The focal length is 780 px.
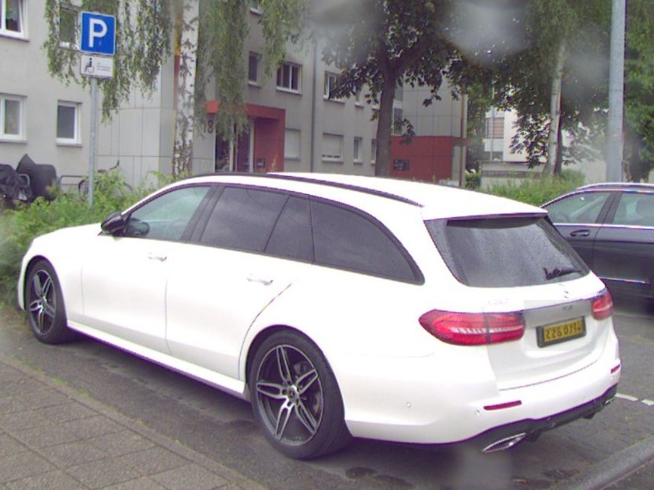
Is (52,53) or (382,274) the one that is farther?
(52,53)

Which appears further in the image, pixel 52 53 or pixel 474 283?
pixel 52 53

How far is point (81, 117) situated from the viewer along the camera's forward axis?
21745mm

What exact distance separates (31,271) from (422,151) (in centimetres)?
3438

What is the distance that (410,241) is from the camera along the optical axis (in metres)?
4.01

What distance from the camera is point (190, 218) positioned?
16.7 ft

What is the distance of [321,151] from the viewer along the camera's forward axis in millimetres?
34399

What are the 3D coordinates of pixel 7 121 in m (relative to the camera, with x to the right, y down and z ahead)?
(-8.53, -3.15, 19.96)

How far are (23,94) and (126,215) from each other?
53.3 feet

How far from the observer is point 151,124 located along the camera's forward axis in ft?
70.1

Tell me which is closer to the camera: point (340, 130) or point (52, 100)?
point (52, 100)

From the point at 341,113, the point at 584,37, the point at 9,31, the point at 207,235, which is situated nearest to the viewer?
the point at 207,235

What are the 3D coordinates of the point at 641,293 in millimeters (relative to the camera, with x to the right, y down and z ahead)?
(3466, 506, 9248)

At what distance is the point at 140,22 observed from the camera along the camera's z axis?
13.5m

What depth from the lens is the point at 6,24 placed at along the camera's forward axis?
20.9 metres

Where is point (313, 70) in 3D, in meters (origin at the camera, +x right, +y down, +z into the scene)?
(-0.62, -7.19, 33.31)

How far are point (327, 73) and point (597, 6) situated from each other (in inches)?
651

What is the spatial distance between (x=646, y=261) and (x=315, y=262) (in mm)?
5970

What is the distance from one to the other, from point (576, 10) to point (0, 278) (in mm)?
16844

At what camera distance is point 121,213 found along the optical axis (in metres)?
5.53

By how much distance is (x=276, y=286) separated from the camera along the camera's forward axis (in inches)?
173

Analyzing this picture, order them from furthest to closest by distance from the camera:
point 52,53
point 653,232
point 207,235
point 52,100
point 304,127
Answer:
1. point 304,127
2. point 52,100
3. point 52,53
4. point 653,232
5. point 207,235

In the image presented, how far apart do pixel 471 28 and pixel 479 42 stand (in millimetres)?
1804
